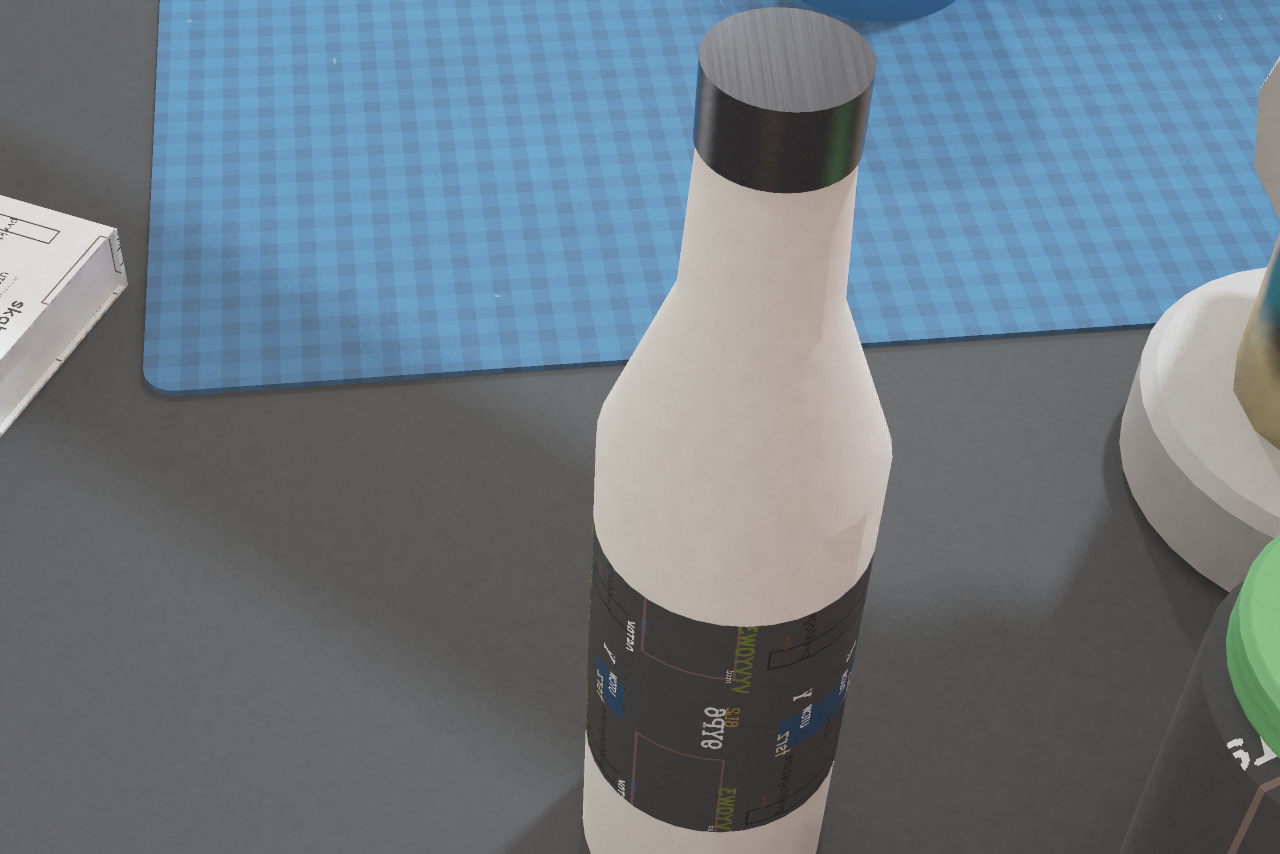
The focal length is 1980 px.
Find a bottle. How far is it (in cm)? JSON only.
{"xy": [740, 471], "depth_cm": 37.2}
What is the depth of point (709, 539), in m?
0.380
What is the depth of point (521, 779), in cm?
50.5
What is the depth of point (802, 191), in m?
0.336
